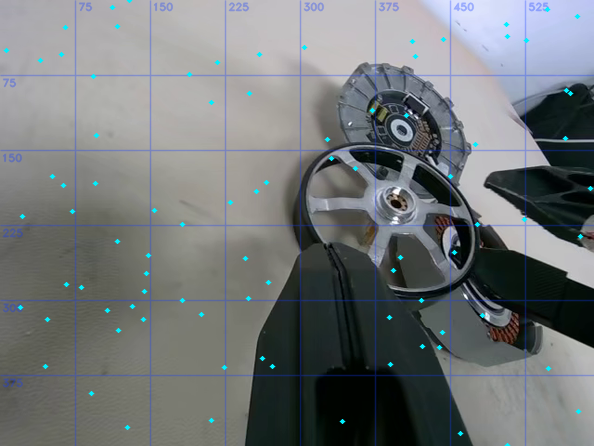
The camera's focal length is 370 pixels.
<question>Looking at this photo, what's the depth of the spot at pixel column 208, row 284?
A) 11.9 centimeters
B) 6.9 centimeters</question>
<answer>A</answer>
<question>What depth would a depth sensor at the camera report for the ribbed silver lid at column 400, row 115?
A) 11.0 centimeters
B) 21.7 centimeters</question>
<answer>B</answer>
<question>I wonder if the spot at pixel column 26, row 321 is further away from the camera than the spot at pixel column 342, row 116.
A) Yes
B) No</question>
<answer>B</answer>
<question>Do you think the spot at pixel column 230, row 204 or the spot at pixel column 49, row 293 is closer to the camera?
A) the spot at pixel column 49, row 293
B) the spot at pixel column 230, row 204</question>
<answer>A</answer>
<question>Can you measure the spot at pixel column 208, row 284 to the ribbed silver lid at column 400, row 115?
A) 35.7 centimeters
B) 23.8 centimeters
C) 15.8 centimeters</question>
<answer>C</answer>
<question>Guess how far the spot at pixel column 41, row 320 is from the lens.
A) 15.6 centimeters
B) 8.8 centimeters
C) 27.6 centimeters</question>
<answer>B</answer>
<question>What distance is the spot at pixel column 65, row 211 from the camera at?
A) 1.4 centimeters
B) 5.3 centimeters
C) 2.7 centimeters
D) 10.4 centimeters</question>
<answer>D</answer>
